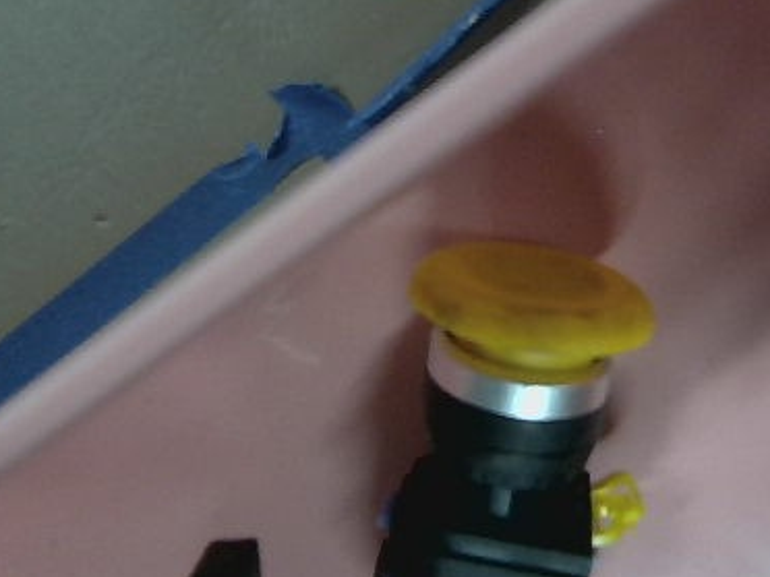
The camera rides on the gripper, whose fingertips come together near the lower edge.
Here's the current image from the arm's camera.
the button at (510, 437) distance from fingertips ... 1.2 inches.
